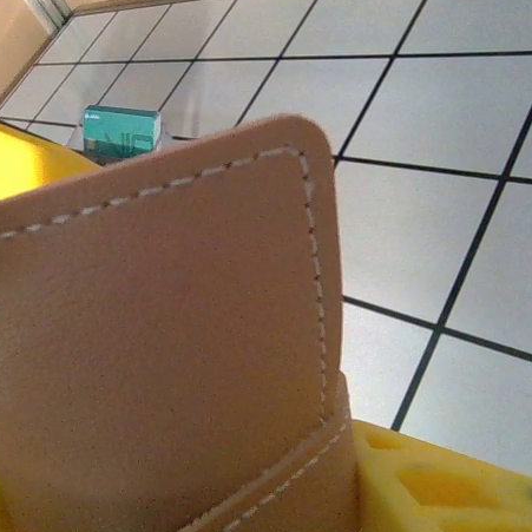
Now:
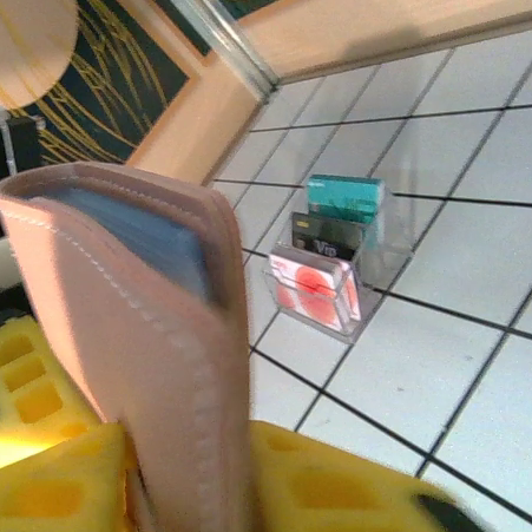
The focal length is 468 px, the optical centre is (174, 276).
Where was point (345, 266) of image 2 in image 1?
hidden
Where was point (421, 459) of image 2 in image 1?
hidden
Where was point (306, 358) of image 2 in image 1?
hidden
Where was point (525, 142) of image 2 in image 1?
[294, 92]
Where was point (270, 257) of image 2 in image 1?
hidden
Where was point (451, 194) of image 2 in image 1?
hidden
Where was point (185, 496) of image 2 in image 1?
moved
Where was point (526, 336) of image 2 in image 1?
hidden
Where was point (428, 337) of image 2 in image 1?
hidden
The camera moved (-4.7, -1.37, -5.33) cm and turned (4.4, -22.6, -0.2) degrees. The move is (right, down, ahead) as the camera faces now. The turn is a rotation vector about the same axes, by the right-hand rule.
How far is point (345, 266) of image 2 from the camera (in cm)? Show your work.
Same point in image 1: hidden, so can't triangulate
Estimated depth ≈ 37.7 cm
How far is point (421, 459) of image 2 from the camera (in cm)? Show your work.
Same point in image 1: hidden, so can't triangulate
Estimated depth ≈ 30.2 cm
